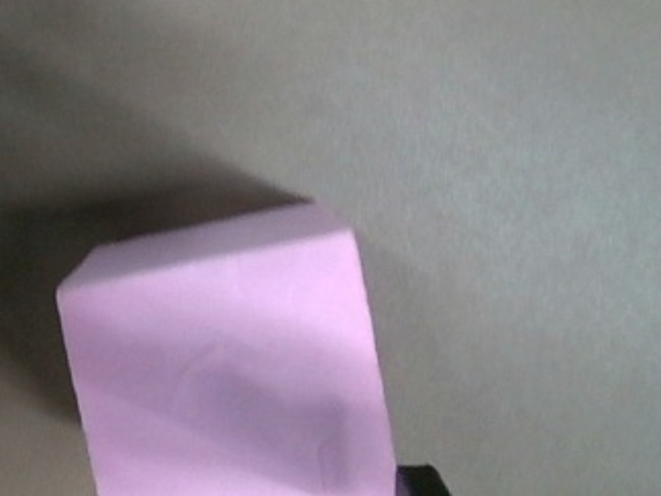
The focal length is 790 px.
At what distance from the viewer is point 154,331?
16.3 centimetres

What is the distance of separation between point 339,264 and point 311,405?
30 mm

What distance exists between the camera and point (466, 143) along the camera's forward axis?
0.721 feet

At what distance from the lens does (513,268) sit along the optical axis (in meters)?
0.228

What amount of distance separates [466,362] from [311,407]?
0.075m

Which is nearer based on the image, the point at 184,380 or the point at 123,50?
the point at 184,380

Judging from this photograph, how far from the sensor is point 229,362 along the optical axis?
0.544 feet

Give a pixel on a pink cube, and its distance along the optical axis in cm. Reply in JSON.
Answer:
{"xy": [223, 372], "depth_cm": 16.6}

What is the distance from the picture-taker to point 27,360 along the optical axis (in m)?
0.214

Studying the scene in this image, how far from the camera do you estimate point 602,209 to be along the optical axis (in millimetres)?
228

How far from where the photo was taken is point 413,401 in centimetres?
23.1

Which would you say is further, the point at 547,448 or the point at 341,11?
the point at 547,448

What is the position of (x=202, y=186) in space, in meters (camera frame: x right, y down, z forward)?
(-0.035, -0.017, 0.213)

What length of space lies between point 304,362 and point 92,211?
0.080 metres

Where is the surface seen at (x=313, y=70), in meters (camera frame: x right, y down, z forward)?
(-0.005, -0.048, 0.211)

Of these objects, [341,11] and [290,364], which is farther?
[341,11]

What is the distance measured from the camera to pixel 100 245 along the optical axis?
21.1 cm

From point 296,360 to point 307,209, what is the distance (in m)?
0.055
